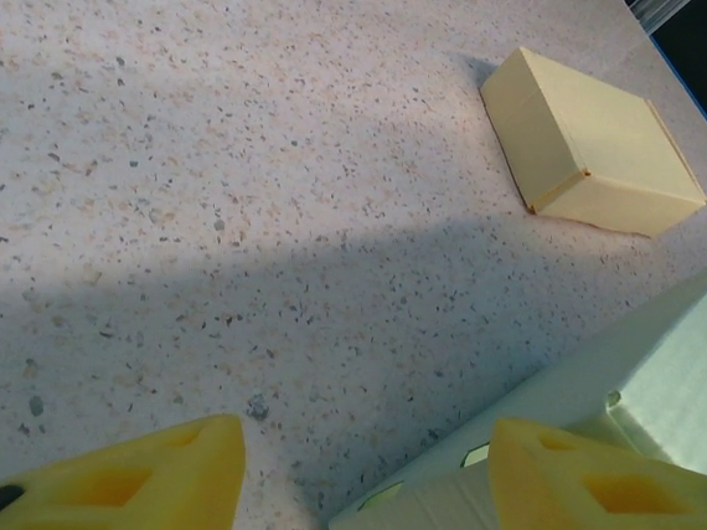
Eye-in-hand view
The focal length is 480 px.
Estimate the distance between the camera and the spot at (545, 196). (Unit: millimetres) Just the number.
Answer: 288
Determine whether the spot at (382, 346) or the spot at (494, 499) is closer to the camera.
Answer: spot at (494, 499)
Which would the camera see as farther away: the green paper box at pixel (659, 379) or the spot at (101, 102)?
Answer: spot at (101, 102)
